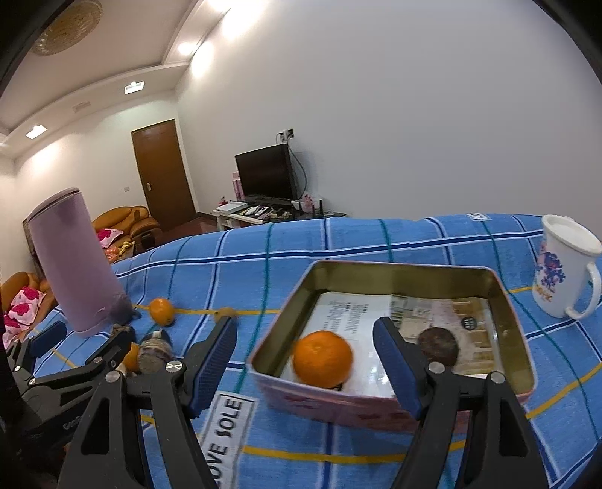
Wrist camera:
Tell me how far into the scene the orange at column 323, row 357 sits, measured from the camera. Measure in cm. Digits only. 15.3
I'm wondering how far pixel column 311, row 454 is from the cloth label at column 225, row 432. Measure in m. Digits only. 0.067
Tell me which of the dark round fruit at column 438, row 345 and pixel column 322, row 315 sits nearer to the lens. dark round fruit at column 438, row 345
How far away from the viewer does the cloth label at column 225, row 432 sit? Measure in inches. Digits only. 5.2
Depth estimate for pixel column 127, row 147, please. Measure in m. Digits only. 2.895
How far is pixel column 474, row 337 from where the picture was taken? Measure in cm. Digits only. 16.6
